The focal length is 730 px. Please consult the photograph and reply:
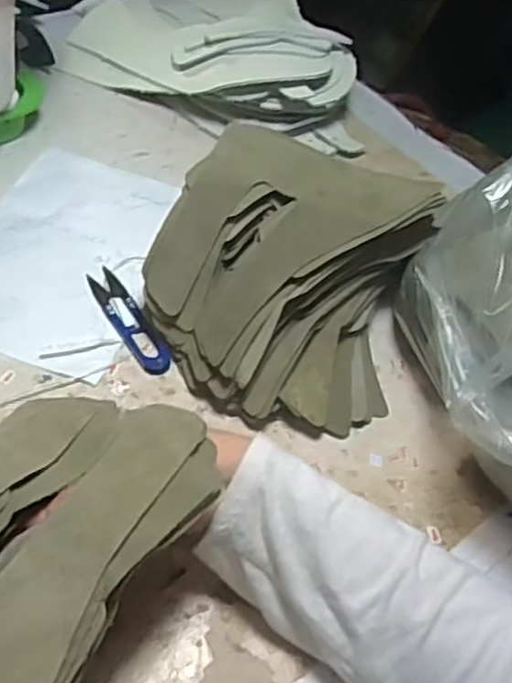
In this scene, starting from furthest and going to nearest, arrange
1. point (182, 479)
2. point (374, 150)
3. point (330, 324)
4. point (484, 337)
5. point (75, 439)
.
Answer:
point (374, 150) > point (330, 324) > point (484, 337) > point (75, 439) > point (182, 479)

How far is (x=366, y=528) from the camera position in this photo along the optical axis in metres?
0.363

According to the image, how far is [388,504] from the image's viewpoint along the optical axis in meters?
0.452

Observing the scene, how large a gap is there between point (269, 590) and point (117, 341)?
20.7 cm

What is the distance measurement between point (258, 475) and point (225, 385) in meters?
0.108

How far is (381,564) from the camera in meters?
0.356

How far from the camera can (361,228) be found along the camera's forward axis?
1.528 ft

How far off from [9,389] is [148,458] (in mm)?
183

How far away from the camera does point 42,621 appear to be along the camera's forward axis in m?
0.294

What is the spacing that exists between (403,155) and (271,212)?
0.252 m

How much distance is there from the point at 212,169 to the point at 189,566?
247 millimetres

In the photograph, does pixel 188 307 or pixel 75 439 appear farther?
pixel 188 307

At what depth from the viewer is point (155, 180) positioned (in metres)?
0.611

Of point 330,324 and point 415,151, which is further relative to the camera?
point 415,151

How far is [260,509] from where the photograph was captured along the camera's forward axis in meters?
0.365

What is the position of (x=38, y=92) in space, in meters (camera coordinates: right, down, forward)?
(-0.185, -0.212, 0.613)

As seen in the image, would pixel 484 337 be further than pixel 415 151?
No

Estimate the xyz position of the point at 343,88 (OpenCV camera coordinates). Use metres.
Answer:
(0.077, -0.223, 0.641)

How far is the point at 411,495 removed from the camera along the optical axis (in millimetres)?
454

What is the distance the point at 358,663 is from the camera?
14.14 inches

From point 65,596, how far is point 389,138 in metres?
0.547

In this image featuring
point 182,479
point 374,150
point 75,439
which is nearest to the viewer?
point 182,479

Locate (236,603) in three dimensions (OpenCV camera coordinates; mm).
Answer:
(-11, 143, 402)
